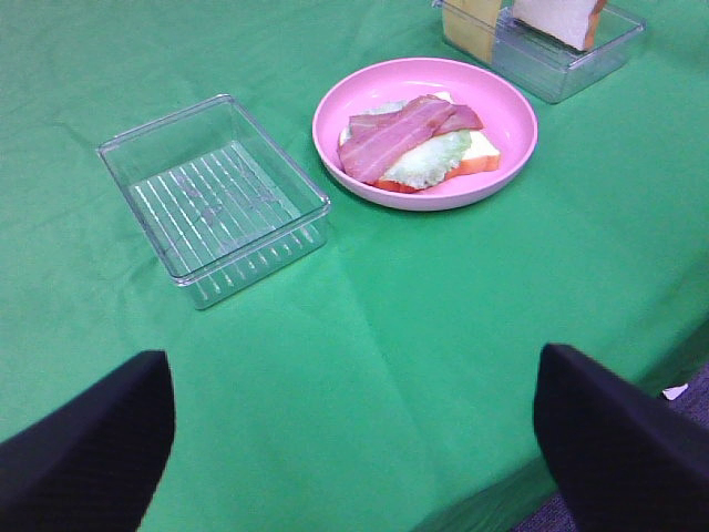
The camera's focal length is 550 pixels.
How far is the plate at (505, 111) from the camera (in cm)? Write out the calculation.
Physical span ≈ 20.7 cm
Edge pixels: (312, 134), (536, 134)
Span in pixels = 536 − 312 = 224 px
Distance = focal length × physical span ÷ span in pixels = 550 × 20.7 ÷ 224 = 50.8 cm
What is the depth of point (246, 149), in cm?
54.3
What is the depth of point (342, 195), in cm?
50.4
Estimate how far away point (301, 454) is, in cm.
35.3
